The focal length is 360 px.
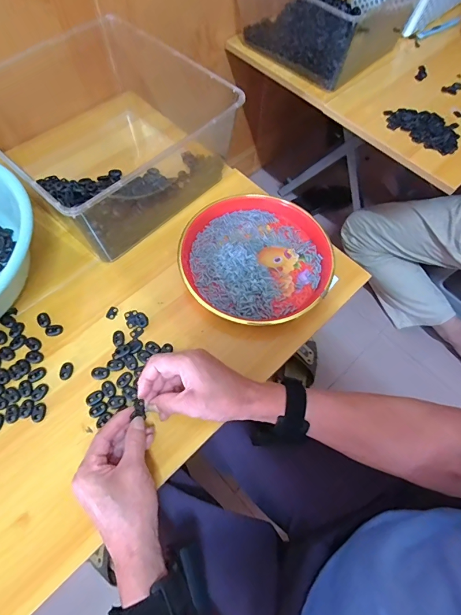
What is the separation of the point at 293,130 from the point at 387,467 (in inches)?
45.23

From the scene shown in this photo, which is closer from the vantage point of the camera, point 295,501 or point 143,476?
point 143,476

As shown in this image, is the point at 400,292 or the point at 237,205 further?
the point at 400,292

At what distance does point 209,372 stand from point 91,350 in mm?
175

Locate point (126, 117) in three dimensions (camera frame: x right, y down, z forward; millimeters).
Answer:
(-189, -346, 653)

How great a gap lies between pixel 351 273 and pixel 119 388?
0.362 meters

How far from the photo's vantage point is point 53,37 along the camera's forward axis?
1.745 feet

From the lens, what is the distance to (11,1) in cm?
47.7

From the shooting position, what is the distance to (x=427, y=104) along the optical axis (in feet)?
2.297

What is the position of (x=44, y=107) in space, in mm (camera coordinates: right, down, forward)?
(-307, -329, 589)

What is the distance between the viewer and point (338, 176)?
109.8 centimetres

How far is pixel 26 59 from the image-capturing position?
52.9 centimetres

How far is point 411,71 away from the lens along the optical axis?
71.5 centimetres

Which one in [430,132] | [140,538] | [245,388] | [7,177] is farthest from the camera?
[430,132]

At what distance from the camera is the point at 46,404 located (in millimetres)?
434

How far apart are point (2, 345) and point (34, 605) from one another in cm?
28.6

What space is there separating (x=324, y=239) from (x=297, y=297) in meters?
0.101

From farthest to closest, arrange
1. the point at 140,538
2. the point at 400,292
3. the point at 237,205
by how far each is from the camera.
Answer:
the point at 400,292, the point at 237,205, the point at 140,538

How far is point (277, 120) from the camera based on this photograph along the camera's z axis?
3.982 ft

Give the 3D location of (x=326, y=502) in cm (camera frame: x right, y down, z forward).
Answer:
(11.6, 23.6, 43.2)

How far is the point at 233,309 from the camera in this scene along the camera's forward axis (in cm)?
49.1

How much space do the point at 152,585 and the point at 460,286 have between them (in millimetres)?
1246

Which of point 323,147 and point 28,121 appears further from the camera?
point 323,147
